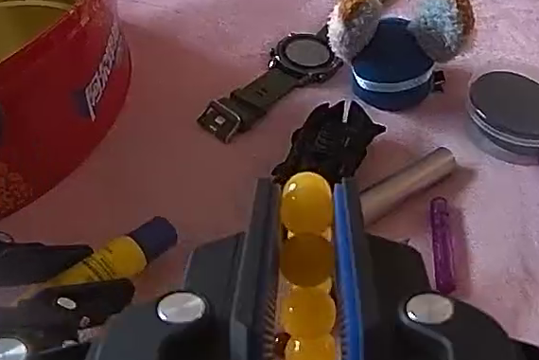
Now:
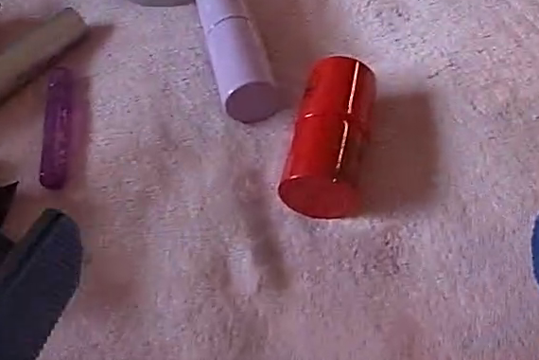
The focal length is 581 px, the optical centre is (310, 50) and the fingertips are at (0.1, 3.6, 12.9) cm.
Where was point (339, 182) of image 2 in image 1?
out of view
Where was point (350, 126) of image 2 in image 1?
out of view
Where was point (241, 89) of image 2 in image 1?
out of view
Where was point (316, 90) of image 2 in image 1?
out of view
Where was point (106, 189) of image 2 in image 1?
[489, 301]
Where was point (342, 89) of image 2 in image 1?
out of view
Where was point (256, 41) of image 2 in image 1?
out of view
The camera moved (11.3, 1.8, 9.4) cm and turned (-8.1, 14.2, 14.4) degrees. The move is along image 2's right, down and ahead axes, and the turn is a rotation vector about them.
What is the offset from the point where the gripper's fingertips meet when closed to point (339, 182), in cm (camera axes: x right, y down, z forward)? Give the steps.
In image 1: out of view, so can't triangulate
Estimated depth ≈ 17.3 cm
Right of the camera = (x − centre x) × depth / focal length = (339 − 310) × 17.3 / 581 = 0.9 cm
Down from the camera = (y − centre y) × depth / focal length = (182 − 50) × 17.3 / 581 = 3.9 cm
Offset = (right, down, depth) − fingertips = (0.9, 3.9, 17.3) − (0.1, 3.6, 12.9) = (0.8, 0.3, 4.4) cm
Would the fingertips close on that exact spot? no
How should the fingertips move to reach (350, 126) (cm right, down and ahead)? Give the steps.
In image 1: out of view, so can't triangulate
Estimated depth ≈ 18.8 cm
Right of the camera = (x − centre x) × depth / focal length = (350 − 310) × 18.8 / 581 = 1.3 cm
Down from the camera = (y − centre y) × depth / focal length = (126 − 50) × 18.8 / 581 = 2.5 cm
Offset = (right, down, depth) − fingertips = (1.3, 2.5, 18.8) − (0.1, 3.6, 12.9) = (1.2, -1.1, 5.9) cm
Would the fingertips close on that exact spot? no
